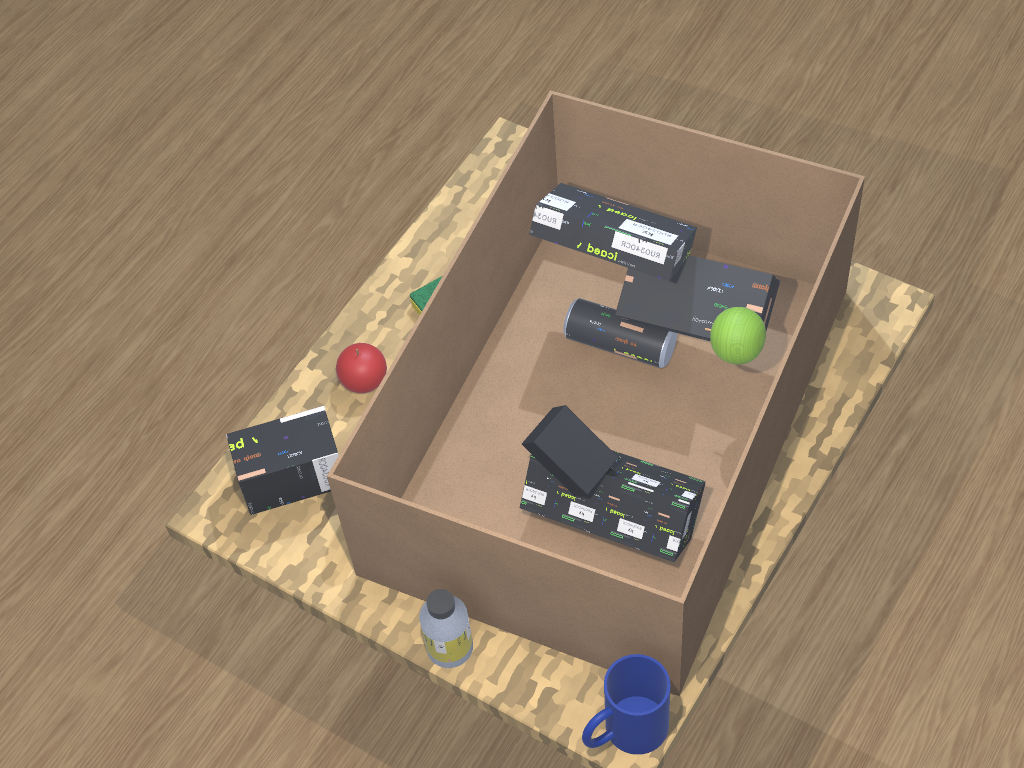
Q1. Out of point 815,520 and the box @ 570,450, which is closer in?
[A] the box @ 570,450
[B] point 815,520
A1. [A]

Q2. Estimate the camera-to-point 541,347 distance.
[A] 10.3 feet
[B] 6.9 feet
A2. [B]

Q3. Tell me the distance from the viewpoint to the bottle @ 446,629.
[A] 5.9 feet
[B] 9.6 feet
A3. [A]

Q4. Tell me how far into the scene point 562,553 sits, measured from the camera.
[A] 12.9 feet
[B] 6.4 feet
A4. [B]

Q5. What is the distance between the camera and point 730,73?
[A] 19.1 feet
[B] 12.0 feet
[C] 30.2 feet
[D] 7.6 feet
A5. [B]

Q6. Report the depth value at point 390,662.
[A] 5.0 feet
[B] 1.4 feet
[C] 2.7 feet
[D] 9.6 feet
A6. [D]

